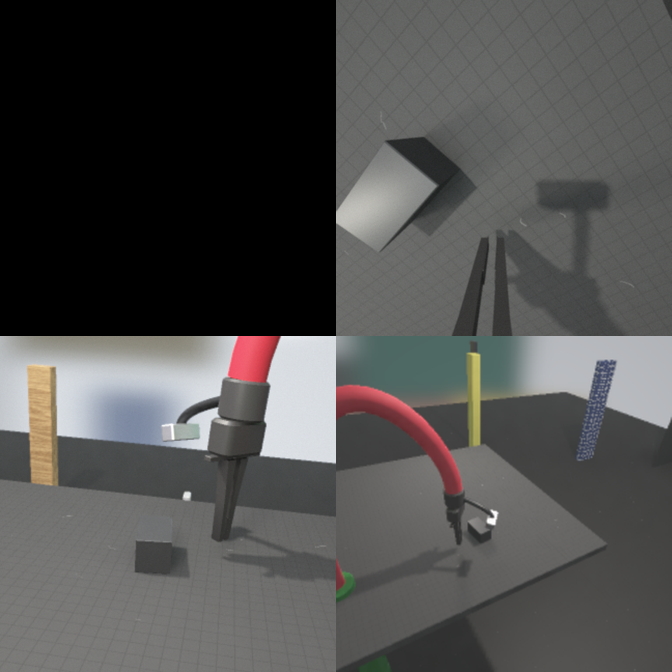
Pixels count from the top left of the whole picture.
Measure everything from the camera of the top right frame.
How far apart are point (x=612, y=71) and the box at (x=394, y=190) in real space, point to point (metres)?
Best guess: 0.185 metres.
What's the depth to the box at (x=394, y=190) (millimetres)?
It's roughly 102 millimetres from the lens.
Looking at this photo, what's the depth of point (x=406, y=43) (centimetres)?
Somewhere near 11.7 centimetres.
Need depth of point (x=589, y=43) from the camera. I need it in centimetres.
It's about 11.2 centimetres away.
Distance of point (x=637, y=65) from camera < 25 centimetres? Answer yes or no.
Yes
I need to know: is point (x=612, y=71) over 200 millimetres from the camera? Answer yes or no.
No
